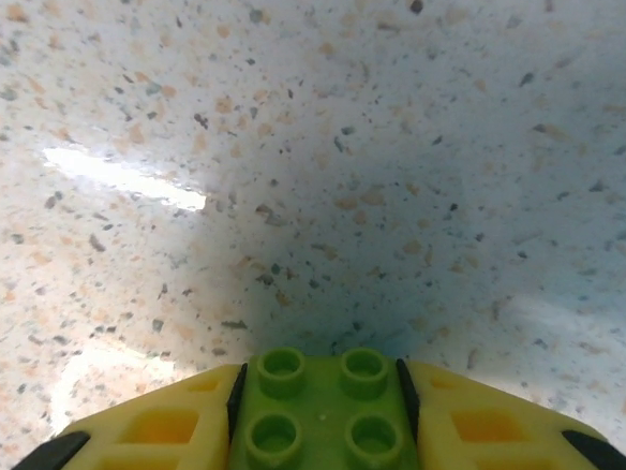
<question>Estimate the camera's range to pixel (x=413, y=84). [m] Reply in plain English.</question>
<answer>Seen from the camera, pixel (x=413, y=84) lies at a depth of 0.070 m.</answer>
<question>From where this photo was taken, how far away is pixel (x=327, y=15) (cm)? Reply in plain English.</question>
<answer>Looking through the camera, pixel (x=327, y=15) is about 6.6 cm away.</answer>
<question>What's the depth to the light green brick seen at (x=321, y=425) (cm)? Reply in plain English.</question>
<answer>Measured from the camera, the light green brick seen at (x=321, y=425) is 7.7 cm away.</answer>
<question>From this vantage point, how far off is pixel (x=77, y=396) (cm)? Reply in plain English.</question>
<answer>Looking through the camera, pixel (x=77, y=396) is about 10.8 cm away.</answer>
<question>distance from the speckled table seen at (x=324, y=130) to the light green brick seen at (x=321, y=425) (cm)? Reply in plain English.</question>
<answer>A straight line from the speckled table seen at (x=324, y=130) to the light green brick seen at (x=321, y=425) would be 5.4 cm long.</answer>
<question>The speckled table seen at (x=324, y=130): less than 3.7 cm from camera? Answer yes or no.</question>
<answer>no</answer>
